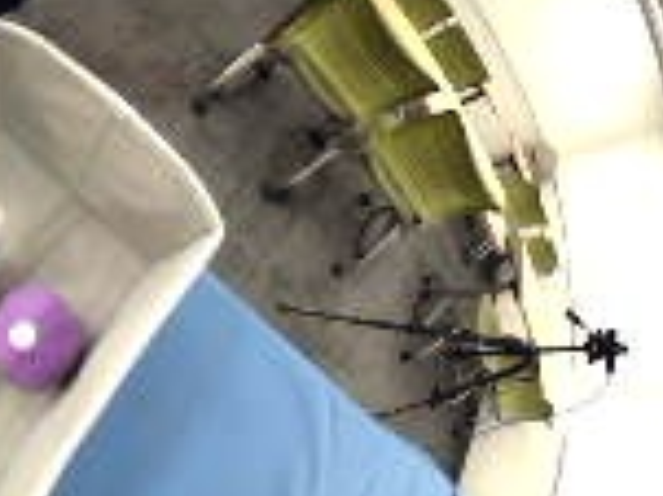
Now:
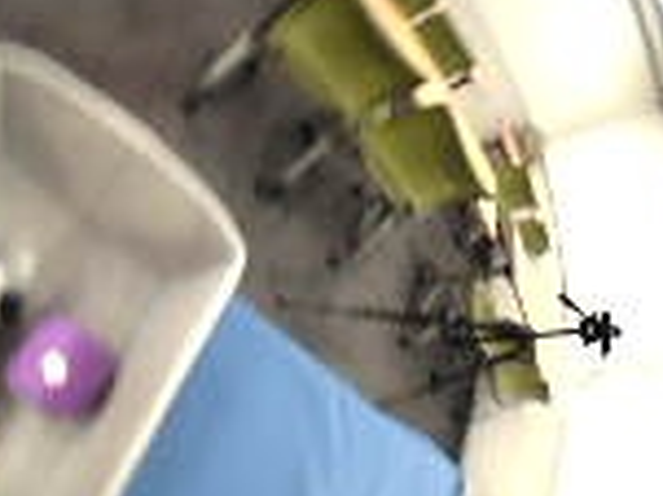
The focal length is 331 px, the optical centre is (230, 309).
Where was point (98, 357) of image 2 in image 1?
[70, 327]
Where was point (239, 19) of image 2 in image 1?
[254, 25]
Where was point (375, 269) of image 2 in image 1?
[379, 279]
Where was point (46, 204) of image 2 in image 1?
[36, 177]
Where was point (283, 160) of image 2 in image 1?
[291, 166]
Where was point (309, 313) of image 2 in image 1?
[310, 320]
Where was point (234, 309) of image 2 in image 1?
[222, 297]
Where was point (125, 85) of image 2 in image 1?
[137, 83]
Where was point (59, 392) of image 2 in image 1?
[26, 358]
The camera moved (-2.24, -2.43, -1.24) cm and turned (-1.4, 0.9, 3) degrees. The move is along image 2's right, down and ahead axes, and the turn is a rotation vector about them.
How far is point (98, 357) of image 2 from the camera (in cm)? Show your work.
Same point in image 1: (70, 327)
Lens distortion: too large to triangulate
Estimated depth ~ 27.0 cm
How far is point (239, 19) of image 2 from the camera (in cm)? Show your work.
Same point in image 1: (254, 25)
Lens distortion: too large to triangulate
Estimated depth ~ 148.1 cm
